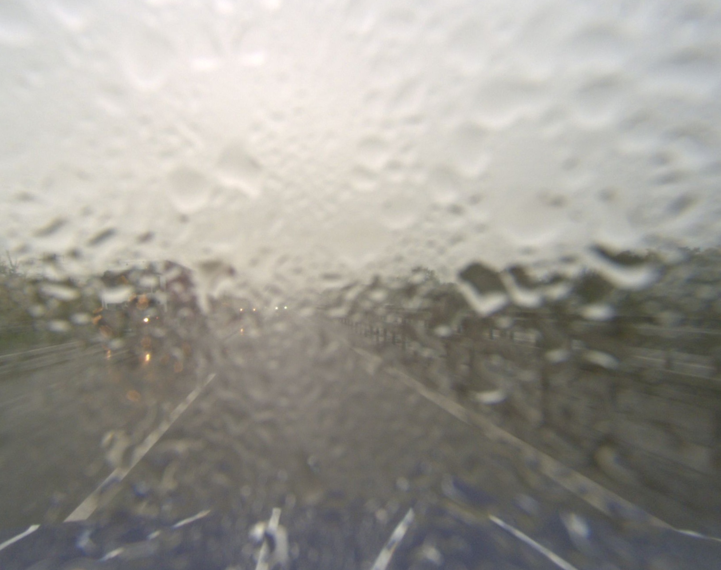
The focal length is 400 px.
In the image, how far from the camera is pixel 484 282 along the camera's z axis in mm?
64247

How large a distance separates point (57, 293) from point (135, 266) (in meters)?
18.5

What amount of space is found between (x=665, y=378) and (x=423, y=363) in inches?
180

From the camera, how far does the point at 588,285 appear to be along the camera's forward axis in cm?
4516

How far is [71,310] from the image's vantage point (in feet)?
91.1

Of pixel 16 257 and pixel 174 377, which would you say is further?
pixel 16 257

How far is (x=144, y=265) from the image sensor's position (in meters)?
17.9

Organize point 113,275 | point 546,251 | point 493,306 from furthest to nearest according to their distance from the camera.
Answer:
1. point 493,306
2. point 113,275
3. point 546,251

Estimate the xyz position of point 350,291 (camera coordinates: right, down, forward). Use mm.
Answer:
(-117, 58, 3222)

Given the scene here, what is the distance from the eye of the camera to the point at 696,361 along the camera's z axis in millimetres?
4870

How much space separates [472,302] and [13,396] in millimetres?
63341

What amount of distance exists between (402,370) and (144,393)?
18.7ft

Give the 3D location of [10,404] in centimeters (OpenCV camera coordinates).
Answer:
(-592, 201, 569)

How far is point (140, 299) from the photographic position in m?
17.3

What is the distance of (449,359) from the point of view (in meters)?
11.3

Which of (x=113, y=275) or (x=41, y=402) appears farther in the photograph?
(x=113, y=275)

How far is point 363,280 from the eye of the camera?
2978 millimetres

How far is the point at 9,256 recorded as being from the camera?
2615 centimetres

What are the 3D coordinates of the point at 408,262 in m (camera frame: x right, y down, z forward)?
(0.30, -0.15, 2.97)

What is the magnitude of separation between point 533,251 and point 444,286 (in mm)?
74176

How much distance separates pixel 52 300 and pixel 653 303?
4604 cm

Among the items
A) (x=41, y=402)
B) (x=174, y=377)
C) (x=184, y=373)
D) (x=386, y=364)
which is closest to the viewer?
(x=41, y=402)

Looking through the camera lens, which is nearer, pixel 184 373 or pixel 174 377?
pixel 174 377
